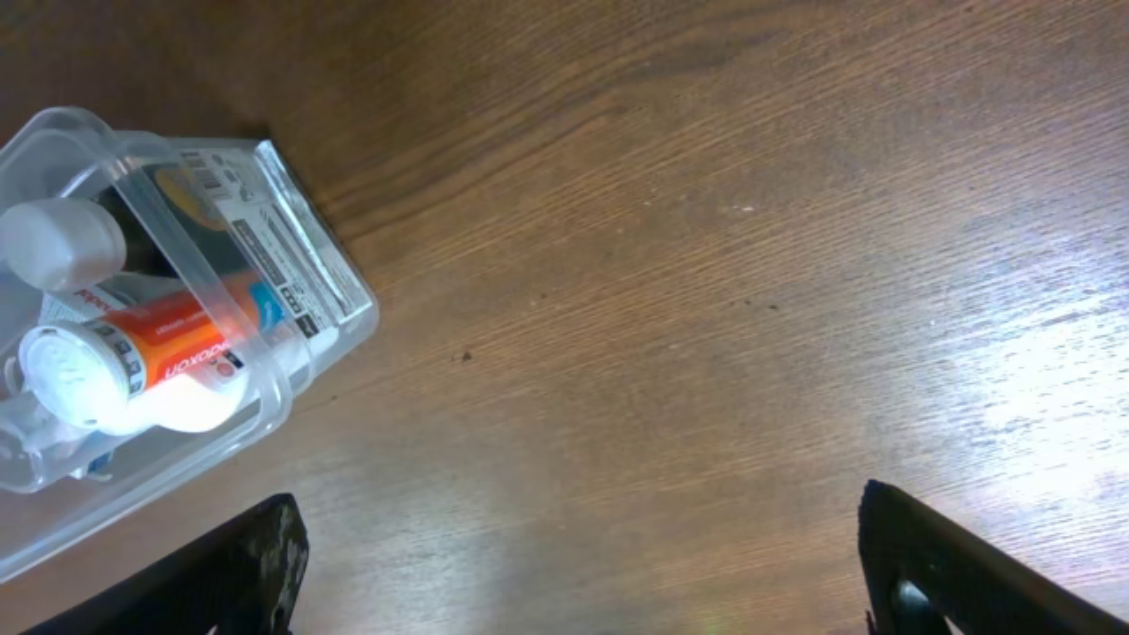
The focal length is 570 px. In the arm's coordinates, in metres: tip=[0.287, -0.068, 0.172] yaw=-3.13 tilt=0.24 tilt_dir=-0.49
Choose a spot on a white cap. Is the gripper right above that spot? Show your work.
White cap: at (60, 231)
Spot straight below the gripper: (645, 272)
Gap right in the picture: about -0.184 m
Gap up in the picture: about 0.030 m
Picture right, in the arm's axes = (cos(yaw), sin(yaw)) = (cos(-3.13), sin(-3.13)) = (-1.000, -0.012)
Picture up, in the arm's axes = (-sin(yaw), cos(yaw)) = (0.012, -1.000)
Move = gap right * picture right + gap up * picture up = -0.184 * (-1.000, -0.012) + 0.030 * (0.012, -1.000) = (0.184, -0.028) m
New position = tip + move = (0.287, -0.068) + (0.184, -0.028) = (0.471, -0.096) m
Length of the move = sqrt(0.184^2 + (-0.028)^2) = 0.186 m
Lined up (within 0.02 m)? 0.186 >= 0.02, so no
